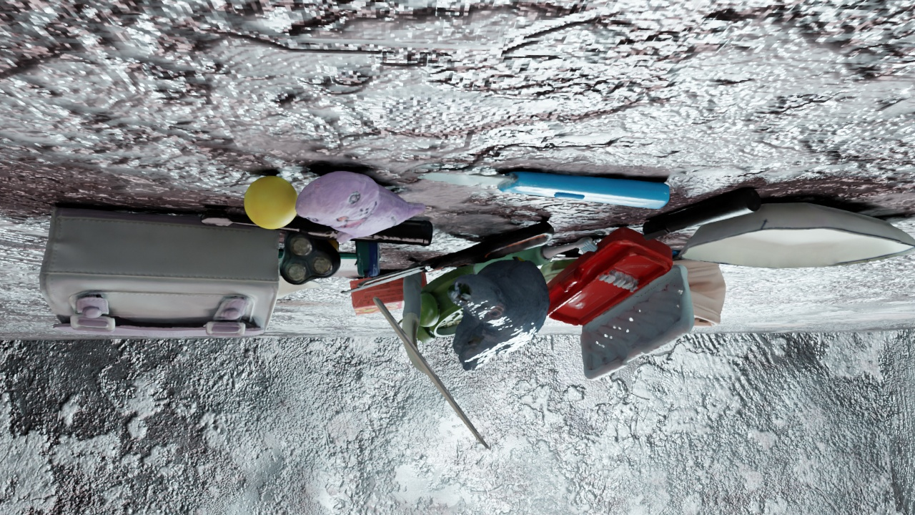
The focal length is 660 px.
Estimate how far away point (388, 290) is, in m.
0.991
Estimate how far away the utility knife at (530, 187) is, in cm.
50.9
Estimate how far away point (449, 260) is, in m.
0.676
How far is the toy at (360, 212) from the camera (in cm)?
51.1
